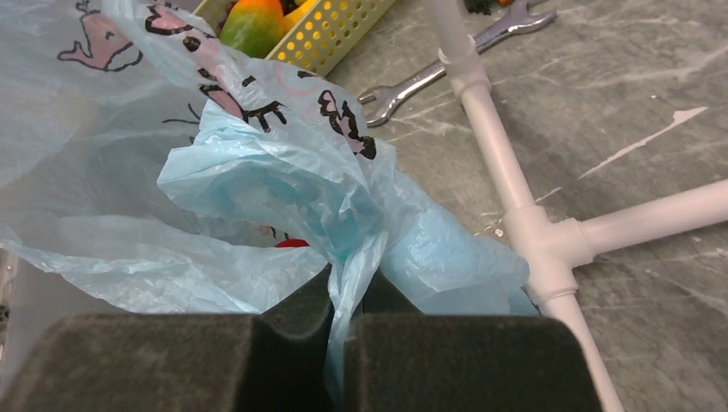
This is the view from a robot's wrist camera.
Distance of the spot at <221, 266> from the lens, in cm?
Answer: roughly 15.8 cm
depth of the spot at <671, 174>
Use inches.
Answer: roughly 10.7 in
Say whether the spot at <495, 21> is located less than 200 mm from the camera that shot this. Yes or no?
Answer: no
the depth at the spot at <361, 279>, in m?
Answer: roughly 0.097 m
